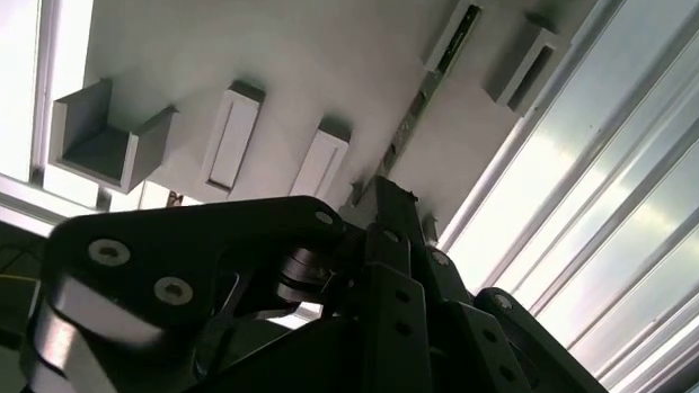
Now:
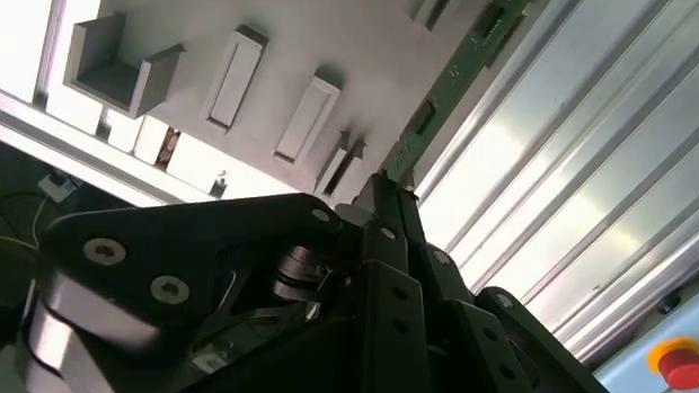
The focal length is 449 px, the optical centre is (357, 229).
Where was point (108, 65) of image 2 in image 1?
[98, 134]
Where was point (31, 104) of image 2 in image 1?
[27, 183]
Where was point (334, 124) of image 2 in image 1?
[345, 175]
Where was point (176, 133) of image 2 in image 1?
[178, 197]
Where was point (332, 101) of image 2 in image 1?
[340, 155]
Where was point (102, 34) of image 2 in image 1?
[87, 104]
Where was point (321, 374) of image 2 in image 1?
on the gripper
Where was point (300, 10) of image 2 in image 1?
[297, 59]
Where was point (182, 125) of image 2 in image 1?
[182, 189]
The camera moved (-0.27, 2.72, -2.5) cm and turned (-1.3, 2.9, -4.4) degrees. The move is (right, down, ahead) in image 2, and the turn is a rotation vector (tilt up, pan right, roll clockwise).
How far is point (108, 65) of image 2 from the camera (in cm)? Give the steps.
Match in image 1: (98, 134)
Lens distortion: small
Corrected for the turn = (98, 134) rotated by (1.3, -2.9, 4.4) degrees = (74, 99)
Shift in x = 74 - 108 = -34 px
Pixels from centre = 74 - 357 = -283 px
Depth = (focal length * move right - pixels from centre * move ahead) / shift = (449 * (-0.27) - (-283) * (-2.5)) / (-34) = (-121.23 - 707.5) / (-34) = -828.73 / (-34) = 24.4 cm
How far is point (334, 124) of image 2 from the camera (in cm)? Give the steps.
Match in image 1: (345, 175)
Lens distortion: small
Corrected for the turn = (345, 175) rotated by (1.3, -2.9, 4.4) degrees = (327, 163)
Shift in y = 163 - 124 = 39 px
Pixels from centre = 163 - 229 = -66 px
Depth = (focal length * move down - pixels from centre * move ahead) / shift = (449 * 2.72 - (-66) * (-2.5)) / 39 = (1221.28 - 165) / 39 = 1056.28 / 39 = 27.1 cm
